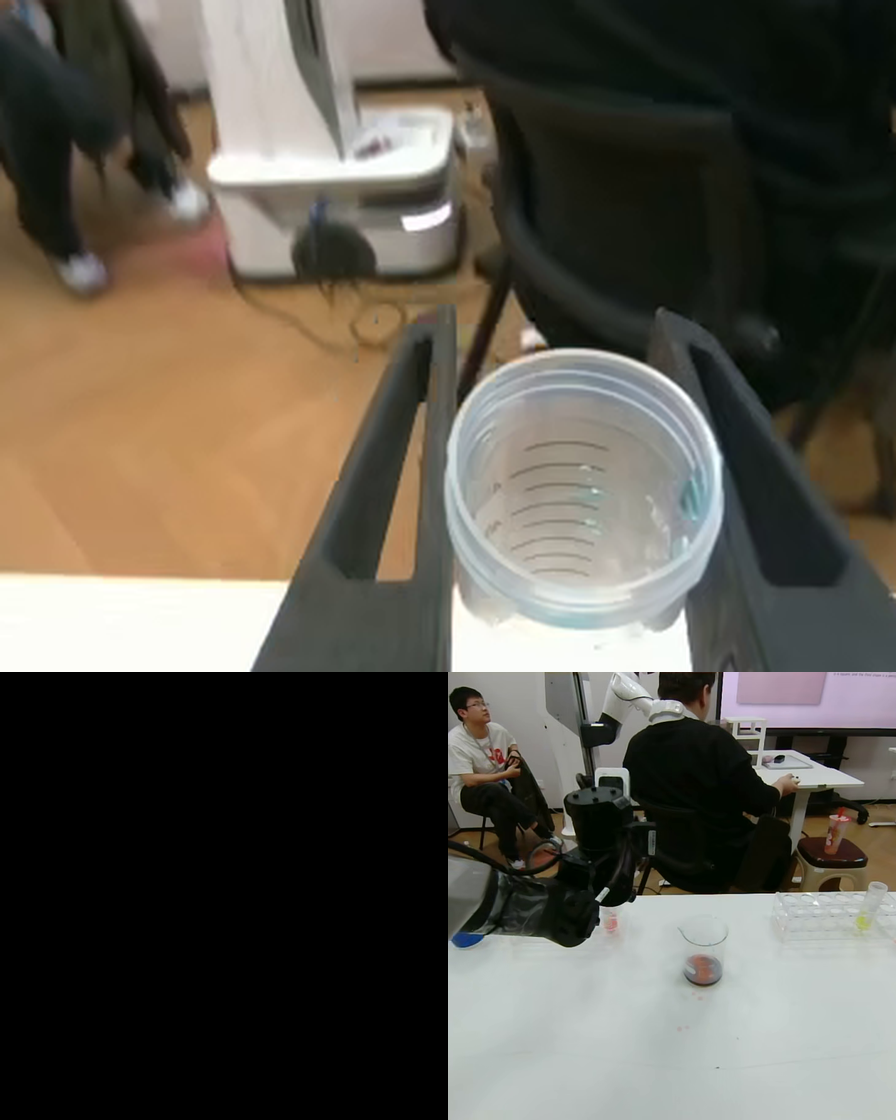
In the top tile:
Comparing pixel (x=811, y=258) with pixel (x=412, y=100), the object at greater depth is pixel (x=412, y=100).
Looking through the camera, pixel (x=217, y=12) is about 1.7 m away.
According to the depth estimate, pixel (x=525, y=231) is 1.0 m from the camera.
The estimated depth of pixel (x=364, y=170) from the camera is 1.8 m.
